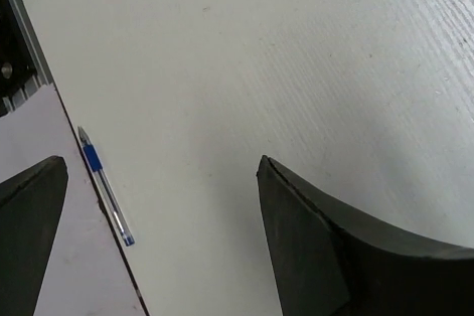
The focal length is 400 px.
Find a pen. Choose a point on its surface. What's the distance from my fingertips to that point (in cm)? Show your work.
Where the fingertips would meet: pixel (161, 166), depth ≈ 14.9 cm
Pen: pixel (88, 147), depth ≈ 42.4 cm
Forward = object depth − fingertip depth = 42.4 − 14.9 = 27.5 cm
Right of the fingertips ≈ -9.1 cm
Down from the fingertips ≈ 1.0 cm
Total distance = √(forward² + right² + down²) = √(27.5² + (-9.1)² + 1.0²) = 29.0 cm
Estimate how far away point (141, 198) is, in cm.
39.2
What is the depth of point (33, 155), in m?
0.48
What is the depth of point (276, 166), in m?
0.13
